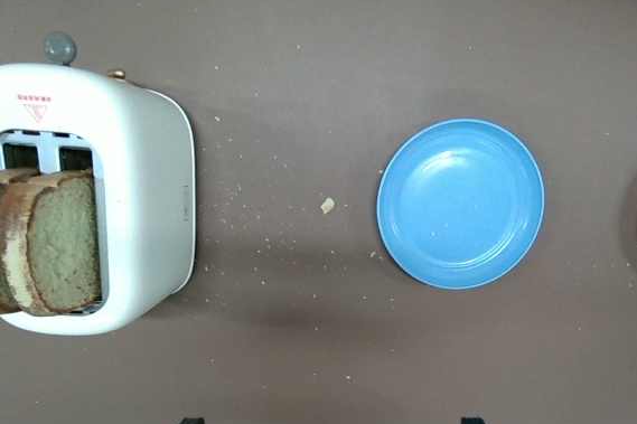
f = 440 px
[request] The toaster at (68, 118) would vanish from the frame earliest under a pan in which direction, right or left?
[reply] Right
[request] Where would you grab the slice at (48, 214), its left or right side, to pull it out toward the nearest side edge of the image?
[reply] Left
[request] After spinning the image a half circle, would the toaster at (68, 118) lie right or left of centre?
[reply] Right
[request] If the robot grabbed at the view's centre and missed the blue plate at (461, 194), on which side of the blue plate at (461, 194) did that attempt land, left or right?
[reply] Left
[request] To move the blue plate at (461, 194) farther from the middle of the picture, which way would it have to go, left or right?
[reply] Right
